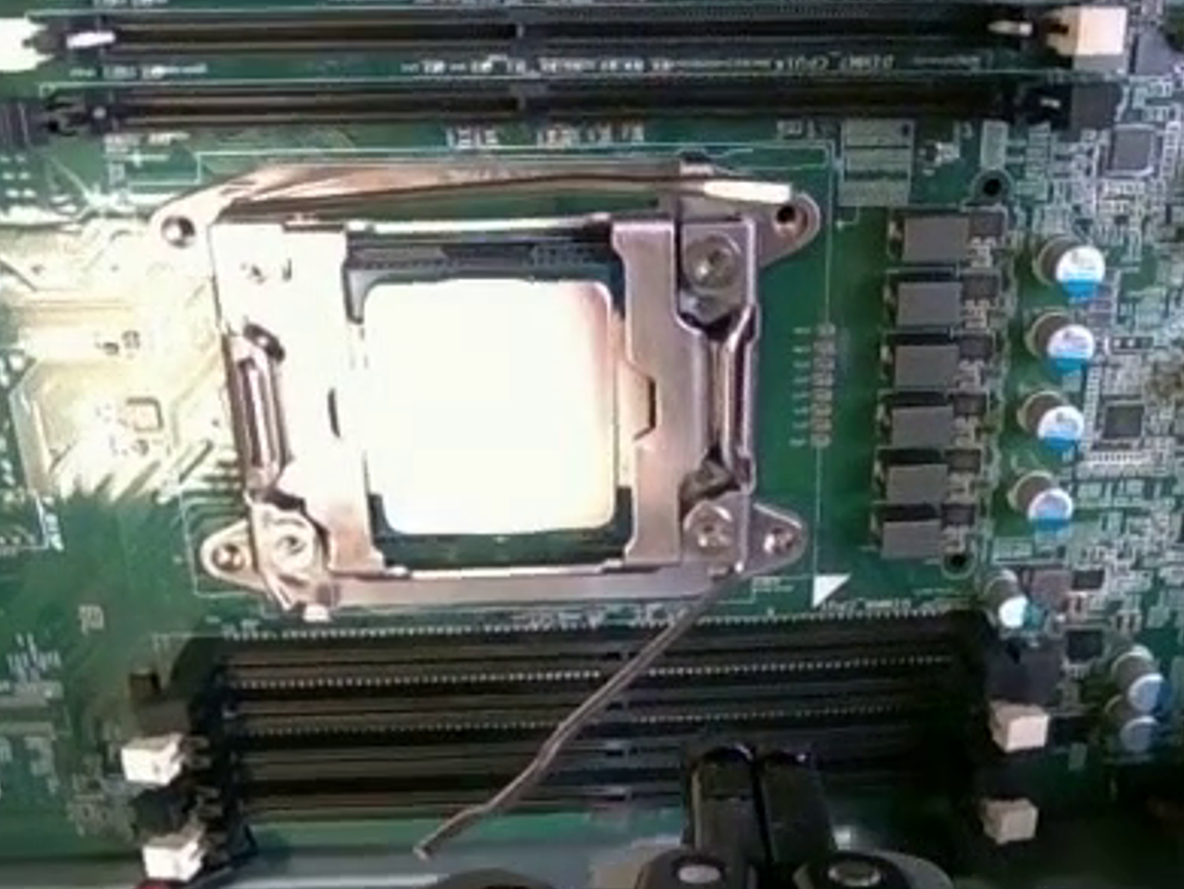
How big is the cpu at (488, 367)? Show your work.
Real span ≈ 4.3 cm
Edge pixels: (485, 277), (495, 535)
Apparent span = √((495 − 485)² + (535 − 277)²) = 258 px
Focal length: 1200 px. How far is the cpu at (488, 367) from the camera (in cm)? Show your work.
Distance from the camera = focal length × real span ÷ apparent span = 1200 × 4.3 ÷ 258 = 20.0 cm
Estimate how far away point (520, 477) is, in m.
0.194
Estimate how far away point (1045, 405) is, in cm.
19.8
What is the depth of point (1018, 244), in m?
0.193
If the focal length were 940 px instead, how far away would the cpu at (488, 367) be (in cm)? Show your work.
Distance from the camera = focal length × real span ÷ apparent span = 940 × 4.3 ÷ 258 = 15.7 cm
